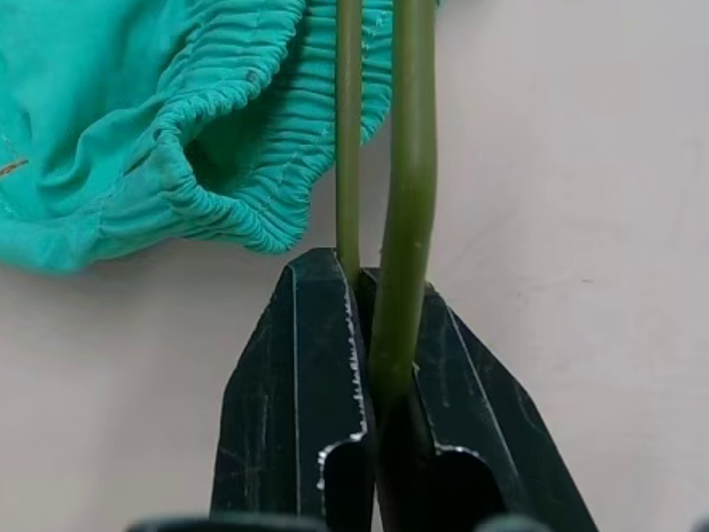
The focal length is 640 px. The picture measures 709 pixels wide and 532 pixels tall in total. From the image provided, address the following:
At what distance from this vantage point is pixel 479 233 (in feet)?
0.471

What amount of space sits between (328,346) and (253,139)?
55 mm

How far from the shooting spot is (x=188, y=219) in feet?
0.317

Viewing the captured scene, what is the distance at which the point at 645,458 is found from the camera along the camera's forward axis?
14.4 centimetres

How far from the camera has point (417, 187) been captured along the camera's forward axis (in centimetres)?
6.3

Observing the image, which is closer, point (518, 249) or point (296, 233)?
point (296, 233)

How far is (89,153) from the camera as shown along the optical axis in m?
0.117

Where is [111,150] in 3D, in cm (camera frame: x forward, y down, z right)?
(11.7, -2.2, -4.6)

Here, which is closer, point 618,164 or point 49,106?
point 49,106

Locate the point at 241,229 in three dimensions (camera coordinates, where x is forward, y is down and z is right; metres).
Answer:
(0.102, -0.006, -0.018)

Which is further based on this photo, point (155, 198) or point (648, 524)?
point (648, 524)

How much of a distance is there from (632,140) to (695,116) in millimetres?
19

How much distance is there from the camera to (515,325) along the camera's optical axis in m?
0.143

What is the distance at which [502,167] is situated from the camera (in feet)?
0.482

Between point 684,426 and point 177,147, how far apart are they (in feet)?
0.407

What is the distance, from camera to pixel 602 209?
0.495 ft

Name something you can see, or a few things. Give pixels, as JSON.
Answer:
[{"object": "wire hanger", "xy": [417, 97]}]

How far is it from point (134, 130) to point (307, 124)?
35 mm
